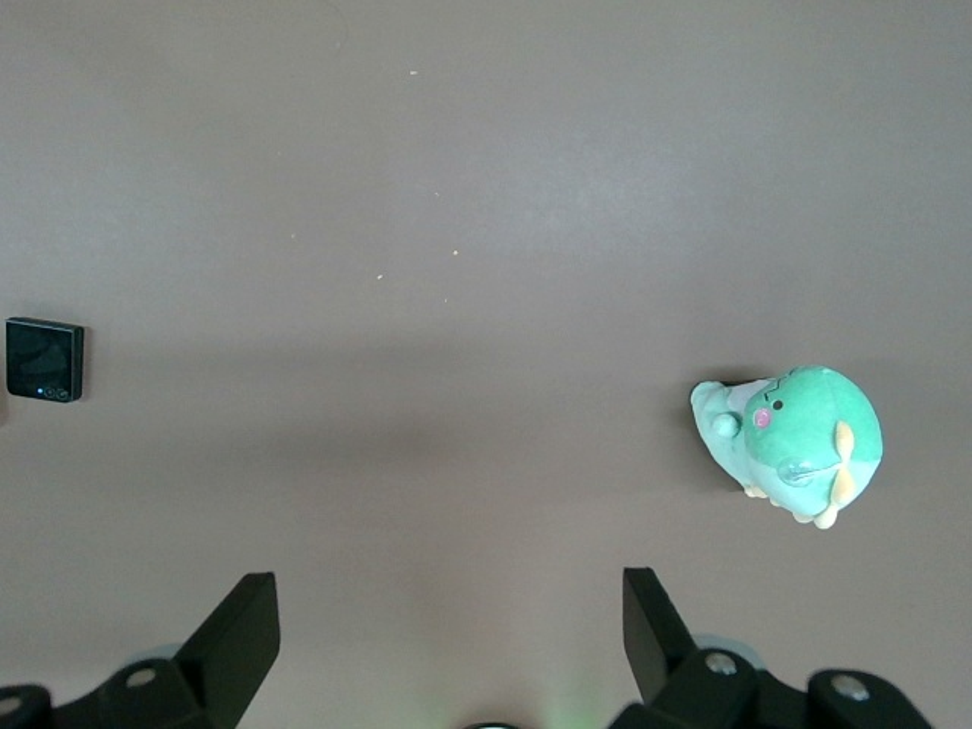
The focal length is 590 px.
Planning a pinch grasp on the plush toy at (795, 436): how wide is it?
=> 131 millimeters.
Tell me the distance from the viewpoint to the plush toy at (795, 436).
=> 461 millimeters.
